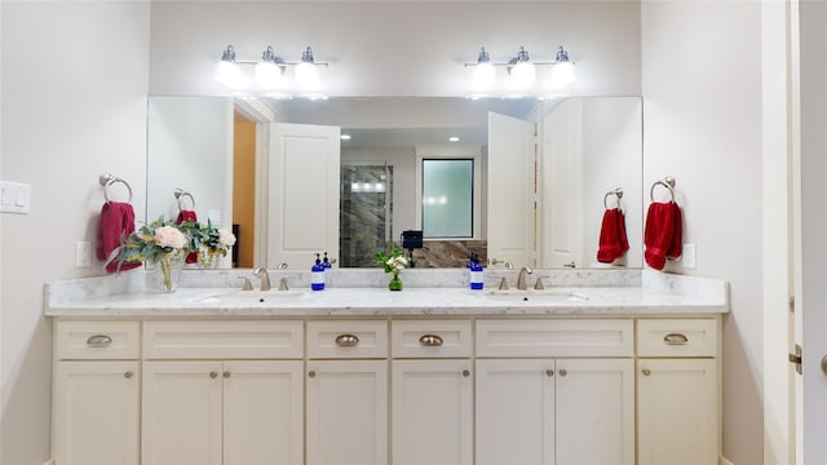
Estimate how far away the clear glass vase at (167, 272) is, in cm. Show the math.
Edges: (169, 253), (169, 291)
True span ≈ 21.3 cm
Span in the image = 291 − 253 = 38 px
Focal length ≈ 390 px
Distance from the camera = focal length × true span ÷ span in the image = 390 × 21.3 ÷ 38 = 218.6 cm
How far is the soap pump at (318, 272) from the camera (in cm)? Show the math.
Edges: (318, 253), (317, 291)
True span ≈ 21.0 cm
Span in the image = √((318 − 317)² + (291 − 253)²) = 38 px
Distance from the camera = focal length × true span ÷ span in the image = 390 × 21.0 ÷ 38 = 215.5 cm
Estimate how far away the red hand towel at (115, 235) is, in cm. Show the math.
Edges: (107, 201), (115, 272)
True span ≈ 34.3 cm
Span in the image = √((115 − 107)² + (272 − 201)²) = 71 px
Distance from the camera = focal length × true span ÷ span in the image = 390 × 34.3 ÷ 71 = 188.4 cm
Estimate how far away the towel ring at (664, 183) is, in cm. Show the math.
Edges: (650, 189), (675, 189)
True span ≈ 13.2 cm
Span in the image = 675 − 650 = 25 px
Distance from the camera = focal length × true span ÷ span in the image = 390 × 13.2 ÷ 25 = 205.9 cm
